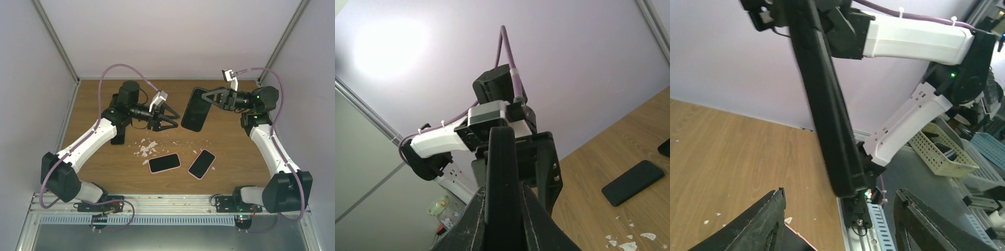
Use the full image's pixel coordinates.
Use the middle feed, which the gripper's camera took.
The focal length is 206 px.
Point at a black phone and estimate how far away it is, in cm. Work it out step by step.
Position in the image: (634, 182)
Opposite edges: (606, 198), (657, 166)
Span in the image = √((657 − 606)² + (198 − 166)²) = 60 px
True span ≈ 14.9 cm
Depth = focal length × true span / span in the image = 206 × 14.9 / 60 = 51.2 cm
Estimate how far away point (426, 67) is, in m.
0.764
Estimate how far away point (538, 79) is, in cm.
77.9
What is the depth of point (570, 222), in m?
0.569
